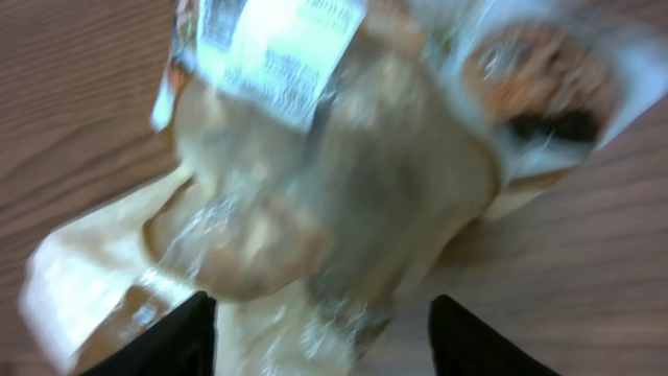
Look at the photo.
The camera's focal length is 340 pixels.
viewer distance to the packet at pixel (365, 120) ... 13 cm
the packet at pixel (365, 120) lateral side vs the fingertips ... Right
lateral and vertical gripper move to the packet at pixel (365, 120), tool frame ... 1 cm right, 4 cm up
